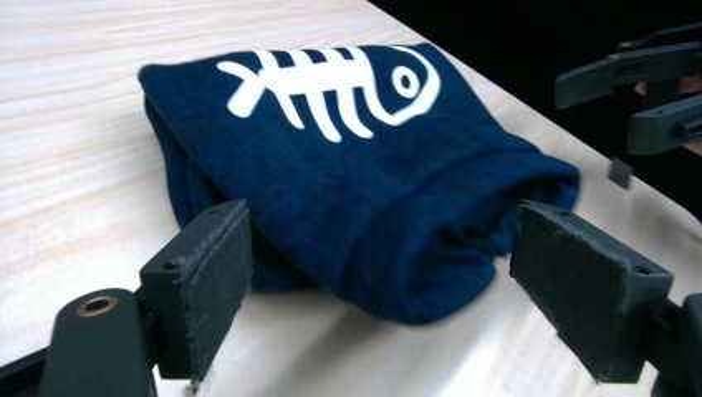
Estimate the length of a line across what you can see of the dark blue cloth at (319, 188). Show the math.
Real span ≈ 21.2 cm
Opposite edges: (171, 195), (578, 176)
Apparent span = √((578 - 171)² + (195 - 176)²) = 407 px
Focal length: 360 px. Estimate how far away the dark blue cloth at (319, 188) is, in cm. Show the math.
Depth = focal length · real span / apparent span = 360 · 21.2 / 407 = 18.8 cm
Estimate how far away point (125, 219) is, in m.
0.163
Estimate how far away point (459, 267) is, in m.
0.146
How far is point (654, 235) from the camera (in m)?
0.287
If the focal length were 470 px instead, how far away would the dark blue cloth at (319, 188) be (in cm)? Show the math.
Depth = focal length · real span / apparent span = 470 · 21.2 / 407 = 24.5 cm
